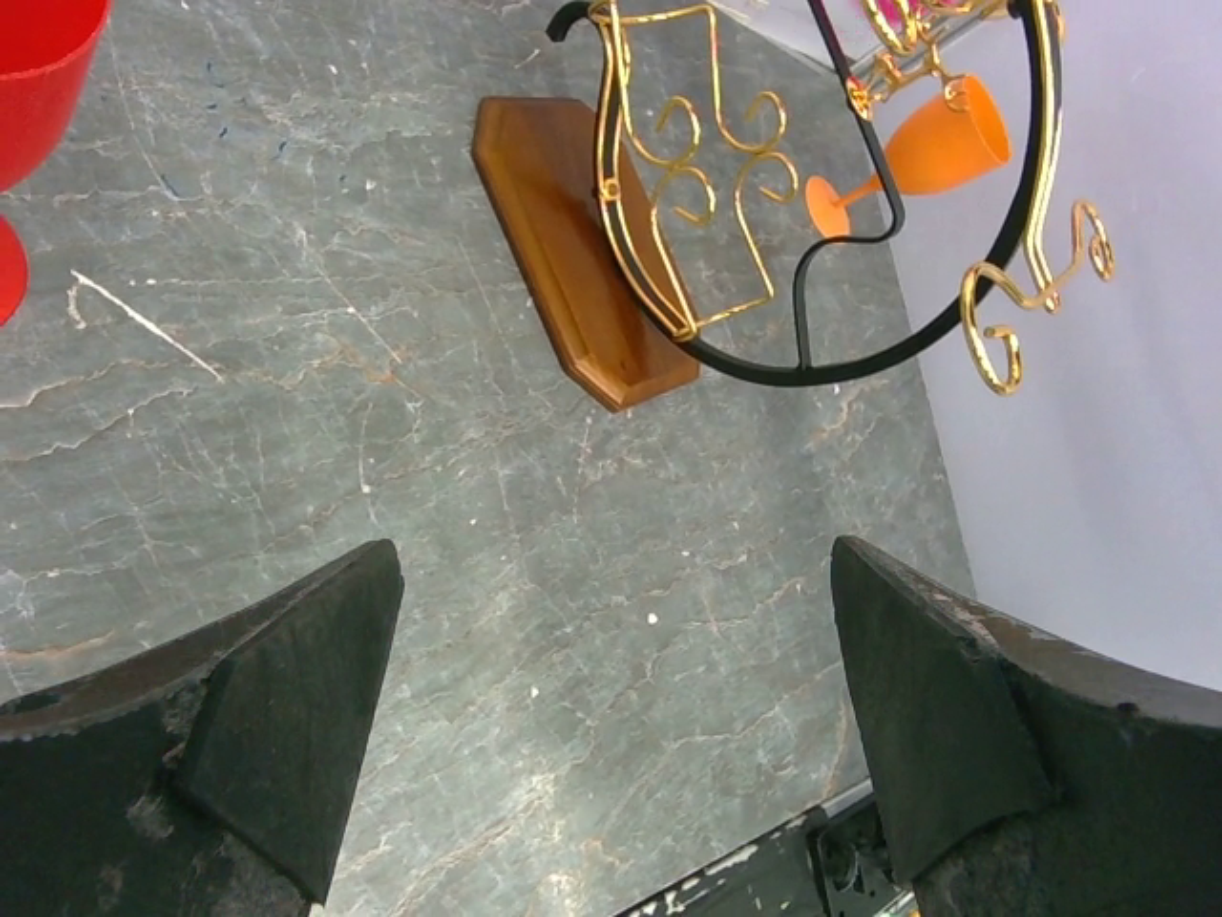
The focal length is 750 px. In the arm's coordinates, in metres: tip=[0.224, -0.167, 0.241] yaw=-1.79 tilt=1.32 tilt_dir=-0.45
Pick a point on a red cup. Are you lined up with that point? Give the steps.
Red cup: at (48, 37)
Going straight down, the gripper lands at: (259, 649)
Offset right in the picture ~ -0.113 m
Offset up in the picture ~ 0.144 m
Picture right, in the arm's axes = (cos(yaw), sin(yaw)) = (cos(-1.79), sin(-1.79)) = (-0.217, -0.976)
Picture up, in the arm's axes = (-sin(yaw), cos(yaw)) = (0.976, -0.217)
Move = offset right * picture right + offset up * picture up = -0.113 * (-0.217, -0.976) + 0.144 * (0.976, -0.217) = (0.165, 0.079) m
Target = tip + move = (0.224, -0.167) + (0.165, 0.079) = (0.389, -0.088) m
Length of the move = sqrt(0.165**2 + 0.079**2) = 0.183 m
Lined up (within 0.02 m)? 0.183 >= 0.02, so no
